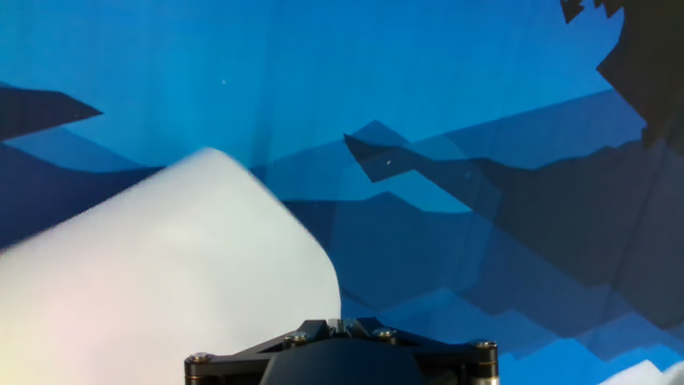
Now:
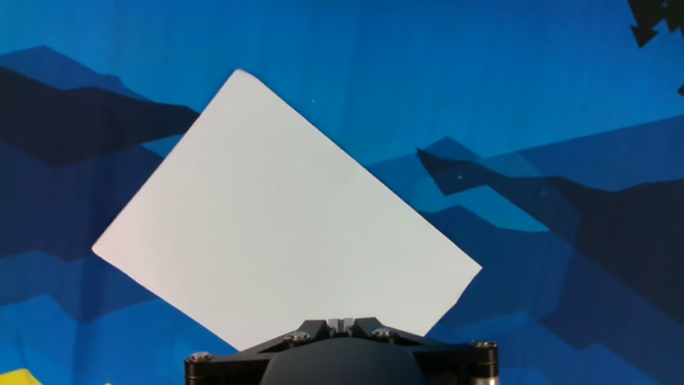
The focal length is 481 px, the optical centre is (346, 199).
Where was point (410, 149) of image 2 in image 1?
[337, 135]
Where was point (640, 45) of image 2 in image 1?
[567, 21]
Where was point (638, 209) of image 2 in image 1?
[552, 184]
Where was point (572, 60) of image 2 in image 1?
[501, 38]
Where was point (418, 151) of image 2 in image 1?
[345, 137]
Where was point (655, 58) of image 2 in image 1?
[579, 36]
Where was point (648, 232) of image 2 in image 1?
[558, 206]
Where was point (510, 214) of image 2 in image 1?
[436, 197]
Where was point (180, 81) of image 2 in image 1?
[52, 61]
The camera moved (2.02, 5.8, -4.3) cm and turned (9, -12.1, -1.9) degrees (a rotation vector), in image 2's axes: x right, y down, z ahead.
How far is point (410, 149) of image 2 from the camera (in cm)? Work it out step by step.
In image 1: (337, 135)
Lens distortion: small
Without the rotation = (337, 135) rotated by (-9, 12.1, 1.9) degrees = (440, 212)
Parallax in y = 212 − 149 = 63 px
Pixels from centre = 212 − 199 = 13 px
Depth = (focal length × move down − pixels from centre × move ahead) / parallax = (481 × 5.8 − 13 × (-4.3)) / 63 = (2789.8 − (-55.9)) / 63 = 2845.7 / 63 = 45.2 cm
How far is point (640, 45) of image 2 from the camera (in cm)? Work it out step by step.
In image 1: (567, 21)
Lens distortion: small
Without the rotation = (567, 21) rotated by (-9, 12.1, 1.9) degrees = (696, 95)
Parallax in x = 696 − 640 = 56 px
Pixels from centre = 696 − 346 = 350 px
Depth = (focal length × move right − pixels from centre × move ahead) / parallax = (481 × 2.02 − 350 × (-4.3)) / 56 = (971.62 − (-1505)) / 56 = 2476.62 / 56 = 44.2 cm
